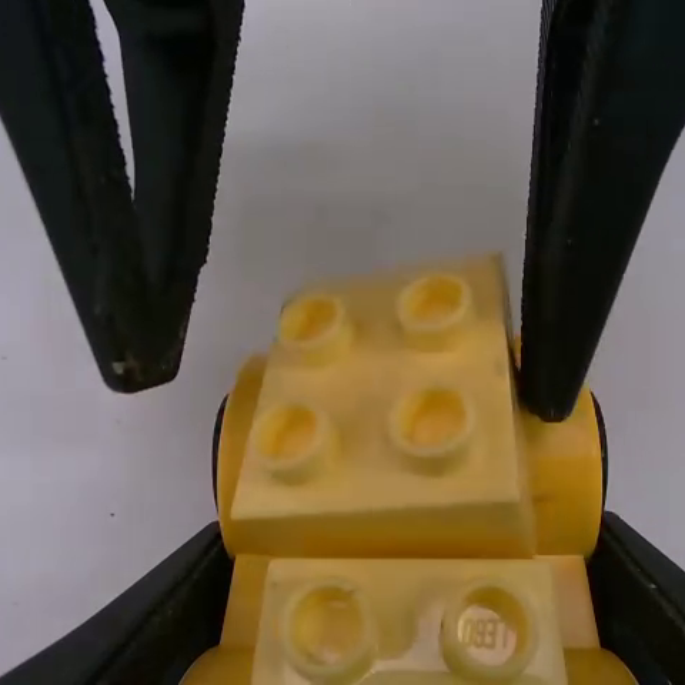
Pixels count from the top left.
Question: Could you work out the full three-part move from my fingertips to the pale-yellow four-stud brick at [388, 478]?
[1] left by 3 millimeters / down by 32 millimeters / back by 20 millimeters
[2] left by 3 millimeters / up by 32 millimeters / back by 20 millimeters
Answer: 2

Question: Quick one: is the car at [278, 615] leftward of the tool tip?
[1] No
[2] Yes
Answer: 2

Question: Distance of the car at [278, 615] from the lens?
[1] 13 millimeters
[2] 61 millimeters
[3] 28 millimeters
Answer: 2

